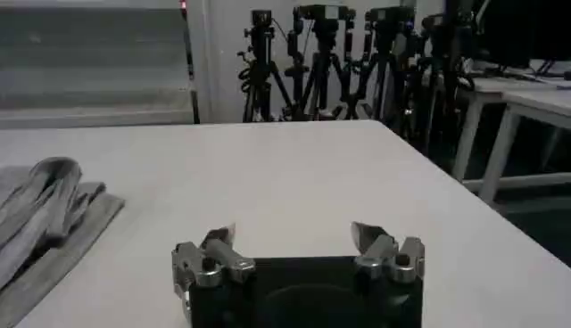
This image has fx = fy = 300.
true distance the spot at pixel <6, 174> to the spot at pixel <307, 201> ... 48.6 centimeters.
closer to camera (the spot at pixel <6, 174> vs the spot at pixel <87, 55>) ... The spot at pixel <6, 174>.
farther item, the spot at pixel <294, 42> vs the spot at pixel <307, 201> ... The spot at pixel <294, 42>.
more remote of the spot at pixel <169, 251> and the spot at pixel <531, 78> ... The spot at pixel <531, 78>.
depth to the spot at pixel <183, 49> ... 130.4 centimeters.
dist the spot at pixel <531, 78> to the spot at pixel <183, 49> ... 162.4 centimeters.
